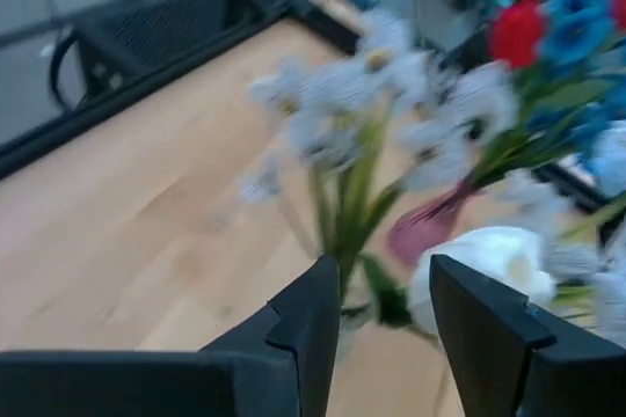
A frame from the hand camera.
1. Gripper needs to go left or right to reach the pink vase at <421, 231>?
Right.
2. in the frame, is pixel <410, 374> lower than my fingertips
Yes.
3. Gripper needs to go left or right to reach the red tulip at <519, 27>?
Right.
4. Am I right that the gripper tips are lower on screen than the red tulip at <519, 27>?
Yes.
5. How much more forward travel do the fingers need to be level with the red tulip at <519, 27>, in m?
Approximately 0.192 m.
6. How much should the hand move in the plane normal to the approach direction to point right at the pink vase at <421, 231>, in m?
Right: 0.081 m and down: 0.129 m.
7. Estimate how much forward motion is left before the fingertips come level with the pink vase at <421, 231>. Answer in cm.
Approximately 34.3 cm.
